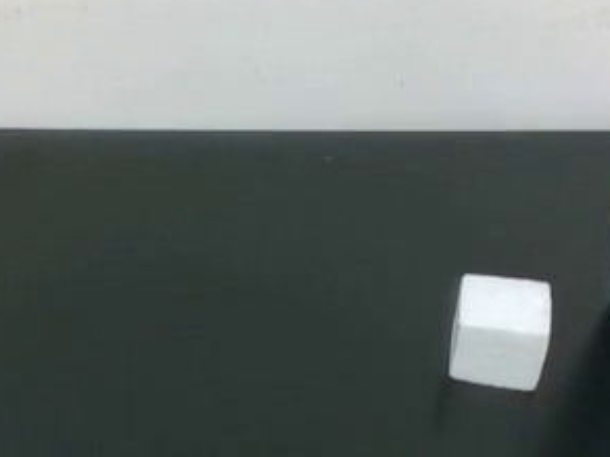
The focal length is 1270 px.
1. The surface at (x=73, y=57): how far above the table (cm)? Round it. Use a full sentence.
Relative to the table, the height of the surface at (x=73, y=57) is 4 cm.
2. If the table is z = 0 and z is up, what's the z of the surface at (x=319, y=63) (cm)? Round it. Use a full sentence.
Relative to the table, the height of the surface at (x=319, y=63) is 3 cm.
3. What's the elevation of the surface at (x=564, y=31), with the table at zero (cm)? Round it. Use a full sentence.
Relative to the table, the height of the surface at (x=564, y=31) is 5 cm.
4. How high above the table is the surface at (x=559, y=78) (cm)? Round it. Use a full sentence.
Measured up from the table, the surface at (x=559, y=78) is at 3 cm.
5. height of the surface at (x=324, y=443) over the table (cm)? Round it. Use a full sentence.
Measured up from the table, the surface at (x=324, y=443) is at 0 cm.
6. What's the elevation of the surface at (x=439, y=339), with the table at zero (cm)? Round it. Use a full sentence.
Relative to the table, the height of the surface at (x=439, y=339) is 0 cm.
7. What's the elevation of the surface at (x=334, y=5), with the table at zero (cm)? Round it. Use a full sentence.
Measured up from the table, the surface at (x=334, y=5) is at 6 cm.
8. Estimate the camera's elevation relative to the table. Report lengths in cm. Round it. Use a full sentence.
The camera is 30 cm above the table.
